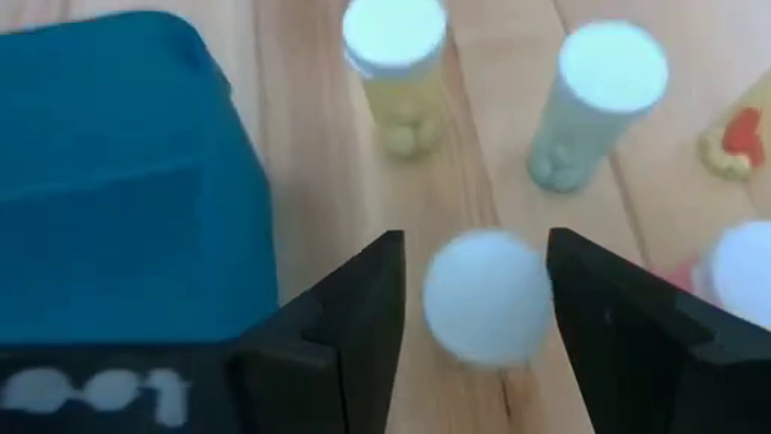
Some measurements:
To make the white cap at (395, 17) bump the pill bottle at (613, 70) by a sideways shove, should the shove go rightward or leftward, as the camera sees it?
Rightward.
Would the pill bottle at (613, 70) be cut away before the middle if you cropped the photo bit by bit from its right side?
Yes.
